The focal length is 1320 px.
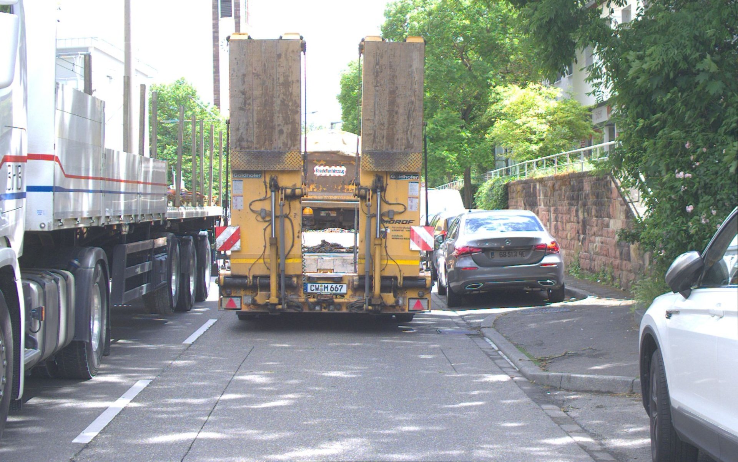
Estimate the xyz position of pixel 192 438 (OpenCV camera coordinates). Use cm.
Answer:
(-116, 141, 879)

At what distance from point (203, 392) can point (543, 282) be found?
9.32m

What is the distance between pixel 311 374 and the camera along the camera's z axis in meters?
12.2

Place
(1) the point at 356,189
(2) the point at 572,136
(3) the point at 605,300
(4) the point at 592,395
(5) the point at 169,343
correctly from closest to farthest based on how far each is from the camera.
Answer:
(4) the point at 592,395
(5) the point at 169,343
(3) the point at 605,300
(1) the point at 356,189
(2) the point at 572,136

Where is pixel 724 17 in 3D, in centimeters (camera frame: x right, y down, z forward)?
(340, -197, 1252)

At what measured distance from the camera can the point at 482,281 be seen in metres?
19.3

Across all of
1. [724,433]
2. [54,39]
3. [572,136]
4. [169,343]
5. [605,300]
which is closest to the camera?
[724,433]

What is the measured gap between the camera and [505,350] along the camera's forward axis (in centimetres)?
1436

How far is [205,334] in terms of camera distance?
15545mm

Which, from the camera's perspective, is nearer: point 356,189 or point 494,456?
point 494,456

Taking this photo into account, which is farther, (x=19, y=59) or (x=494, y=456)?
(x=494, y=456)

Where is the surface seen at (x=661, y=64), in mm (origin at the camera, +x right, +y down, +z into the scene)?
(2874, -1566, 12842)

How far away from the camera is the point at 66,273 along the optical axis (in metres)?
10.6

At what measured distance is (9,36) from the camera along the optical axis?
7.21m

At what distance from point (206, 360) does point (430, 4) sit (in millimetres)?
32077

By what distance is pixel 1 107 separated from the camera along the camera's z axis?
25.9 ft

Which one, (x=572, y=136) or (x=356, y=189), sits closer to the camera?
(x=356, y=189)

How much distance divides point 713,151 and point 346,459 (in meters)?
6.19

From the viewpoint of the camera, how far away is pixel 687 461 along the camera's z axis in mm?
7161

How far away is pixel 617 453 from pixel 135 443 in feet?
10.2

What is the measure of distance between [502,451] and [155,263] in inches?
309

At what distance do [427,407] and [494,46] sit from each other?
32.1 metres

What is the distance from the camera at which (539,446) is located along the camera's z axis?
8.53m
